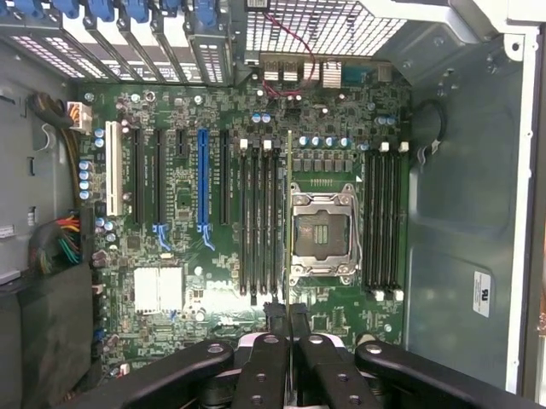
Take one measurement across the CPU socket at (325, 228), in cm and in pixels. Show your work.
Physical span: about 8.4 cm
Opposite edges: (325, 276), (326, 192)
Apparent span = sqrt((326 - 325)^2 + (276 - 192)^2) = 84 px
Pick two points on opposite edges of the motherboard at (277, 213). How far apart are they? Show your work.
Physical span: about 30.5 cm
Opposite edges: (95, 224), (406, 207)
Apparent span = sqrt((406 - 95)^2 + (224 - 207)^2) = 311 px
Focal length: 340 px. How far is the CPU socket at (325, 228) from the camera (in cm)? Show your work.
Depth = focal length * physical span / apparent span = 340 * 8.4 / 84 = 34.0 cm
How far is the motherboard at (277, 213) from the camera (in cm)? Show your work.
Depth = focal length * physical span / apparent span = 340 * 30.5 / 311 = 33.3 cm
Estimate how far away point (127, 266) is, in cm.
32.4
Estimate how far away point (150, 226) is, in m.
0.32
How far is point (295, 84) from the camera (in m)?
0.32
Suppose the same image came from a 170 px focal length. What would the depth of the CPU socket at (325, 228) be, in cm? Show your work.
Depth = focal length * physical span / apparent span = 170 * 8.4 / 84 = 17.0 cm
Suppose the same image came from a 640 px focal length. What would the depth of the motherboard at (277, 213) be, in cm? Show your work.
Depth = focal length * physical span / apparent span = 640 * 30.5 / 311 = 62.8 cm
